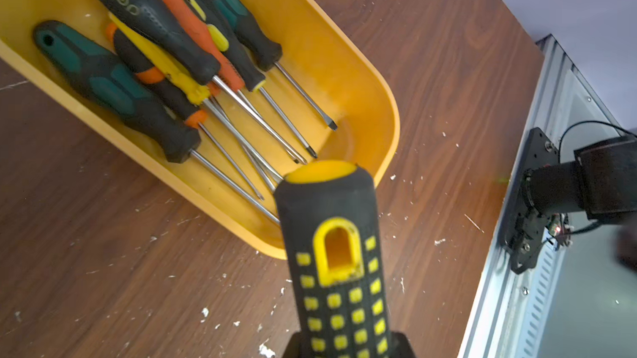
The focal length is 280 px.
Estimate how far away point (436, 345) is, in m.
0.301
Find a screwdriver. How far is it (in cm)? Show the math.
Position in the image: (338, 287)
Opposite edges: (295, 293), (383, 279)
Size in the image = √((383 − 295)² + (293 − 279)²) = 89 px
Physical size ≈ 2.1 cm
Distance from the camera = focal length × physical size ÷ size in the image = 280 × 2.1 ÷ 89 = 6.6 cm
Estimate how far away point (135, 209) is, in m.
0.203
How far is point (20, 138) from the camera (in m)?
0.182
